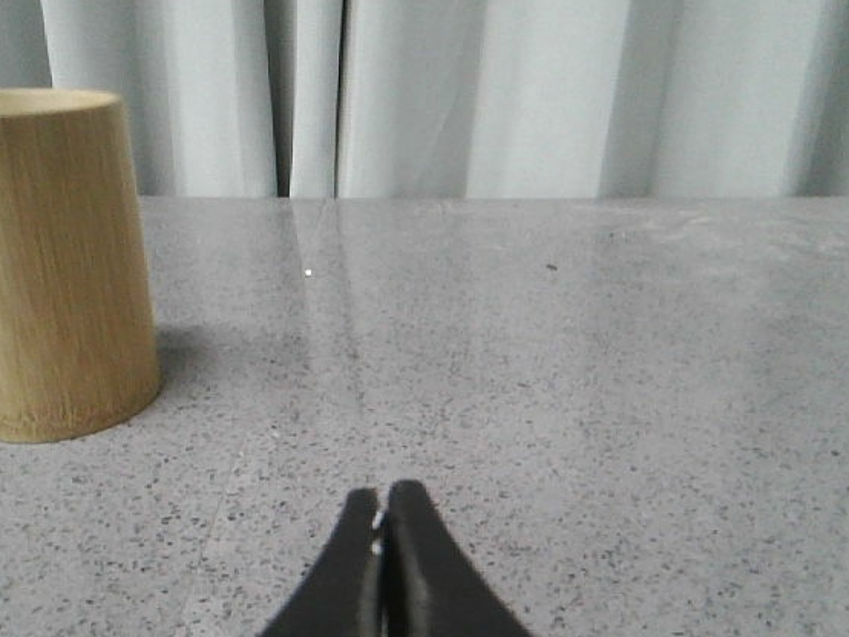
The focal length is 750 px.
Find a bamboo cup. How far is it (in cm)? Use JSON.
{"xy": [16, 176], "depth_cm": 25.9}
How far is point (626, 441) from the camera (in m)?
0.302
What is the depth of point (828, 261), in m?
0.508
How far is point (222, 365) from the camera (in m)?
0.367
